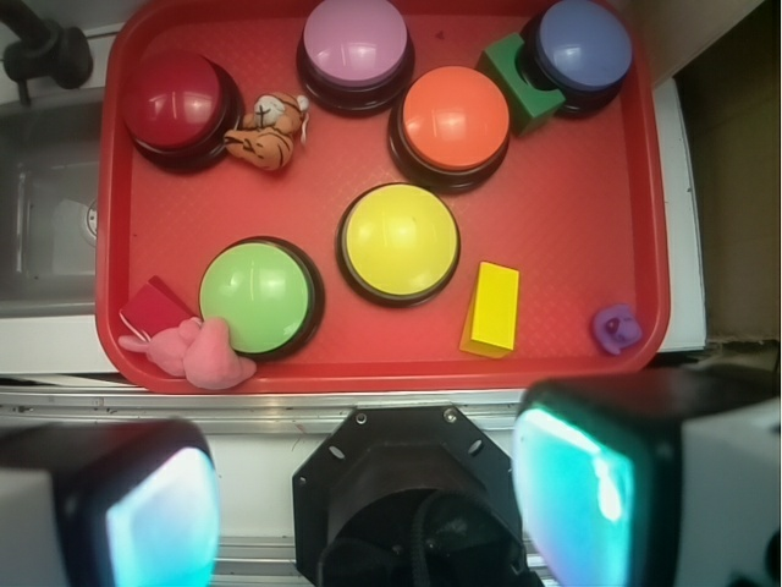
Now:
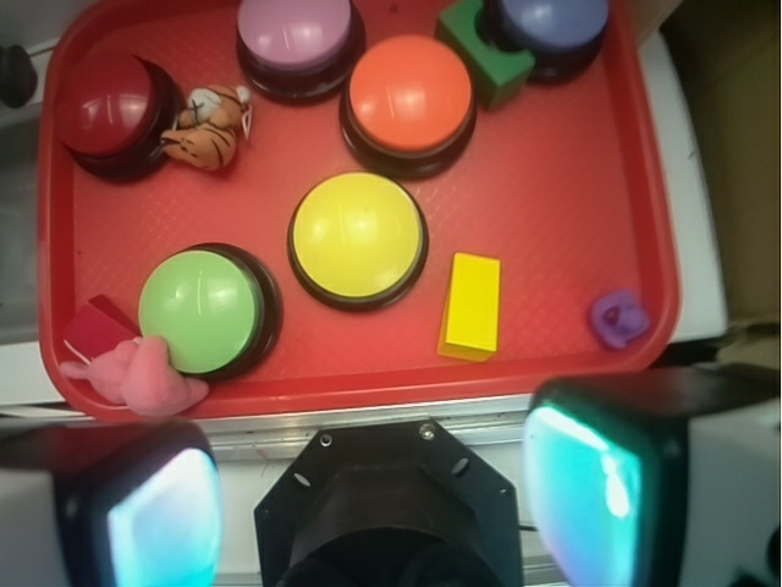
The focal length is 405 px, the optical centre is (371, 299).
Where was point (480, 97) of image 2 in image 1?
[513, 125]
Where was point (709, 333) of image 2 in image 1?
[691, 346]
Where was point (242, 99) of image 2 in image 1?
[302, 108]
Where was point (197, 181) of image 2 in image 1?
[252, 178]
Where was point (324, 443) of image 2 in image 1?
[359, 421]
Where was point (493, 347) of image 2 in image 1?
[510, 346]
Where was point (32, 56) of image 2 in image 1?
[89, 39]
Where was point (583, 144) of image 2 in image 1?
[597, 174]
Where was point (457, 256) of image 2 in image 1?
[483, 264]
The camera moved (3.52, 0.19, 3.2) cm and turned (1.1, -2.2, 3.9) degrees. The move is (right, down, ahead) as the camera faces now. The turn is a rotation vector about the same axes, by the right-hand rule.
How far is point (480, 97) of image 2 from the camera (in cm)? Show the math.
Same point in image 1: (513, 125)
Lens distortion: small
With the camera's turn undone = (513, 125) rotated by (-1.1, 2.2, -3.9) degrees = (517, 122)
Disparity in x = 517 - 480 = 37 px
Pixels from centre = 517 - 371 = 146 px
Depth = (focal length * move right - pixels from centre * move ahead) / disparity = (405 * 3.52 - 146 * 3.2) / 37 = (1425.6 - 467.2) / 37 = 958.4 / 37 = 25.9 cm
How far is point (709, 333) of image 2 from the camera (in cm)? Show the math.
Same point in image 1: (691, 346)
Lens distortion: too large to triangulate
Estimated depth ~ 25.6 cm
